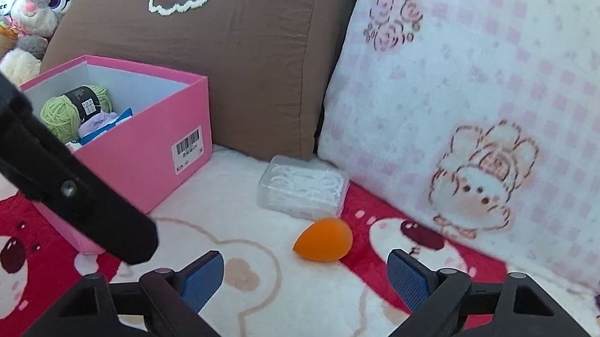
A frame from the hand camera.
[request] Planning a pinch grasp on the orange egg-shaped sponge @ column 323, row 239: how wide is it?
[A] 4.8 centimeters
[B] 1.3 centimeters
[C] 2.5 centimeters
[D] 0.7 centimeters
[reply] A
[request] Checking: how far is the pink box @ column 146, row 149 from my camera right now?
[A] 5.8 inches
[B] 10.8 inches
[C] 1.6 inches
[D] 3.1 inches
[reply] B
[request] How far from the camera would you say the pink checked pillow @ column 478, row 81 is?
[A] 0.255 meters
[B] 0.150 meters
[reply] A
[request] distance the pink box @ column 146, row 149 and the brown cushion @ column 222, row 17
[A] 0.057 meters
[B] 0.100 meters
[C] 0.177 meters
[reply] C
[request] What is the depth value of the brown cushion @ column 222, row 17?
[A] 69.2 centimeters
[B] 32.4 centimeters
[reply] B
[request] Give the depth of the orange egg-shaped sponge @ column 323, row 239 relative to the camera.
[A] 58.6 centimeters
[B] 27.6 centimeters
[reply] B
